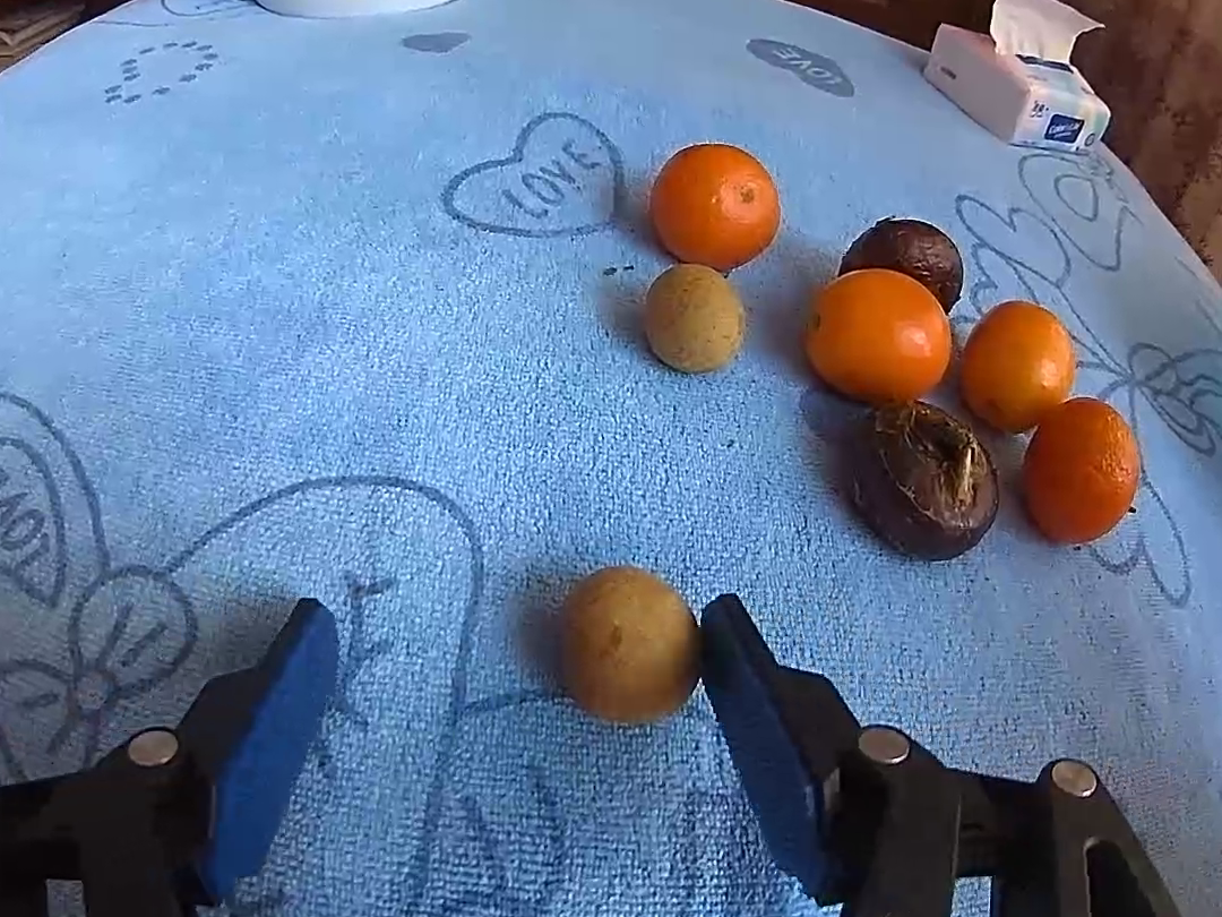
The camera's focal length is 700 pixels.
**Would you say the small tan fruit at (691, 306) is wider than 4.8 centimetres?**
no

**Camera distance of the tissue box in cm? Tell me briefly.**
31.1 centimetres from the camera.

